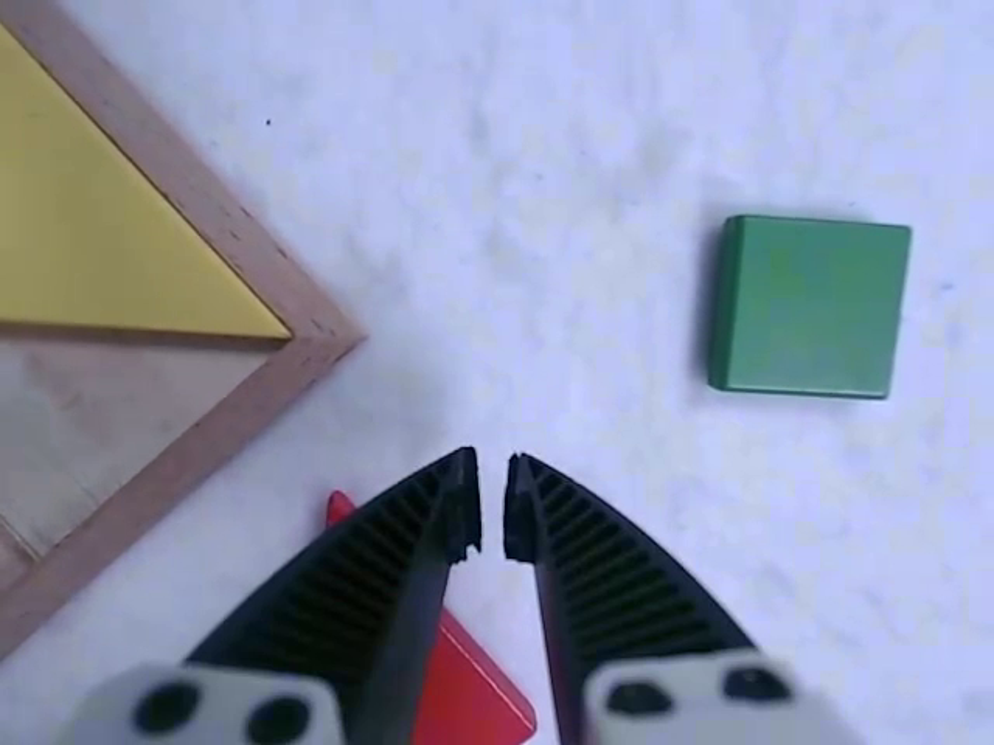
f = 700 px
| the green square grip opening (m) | 0.036 |
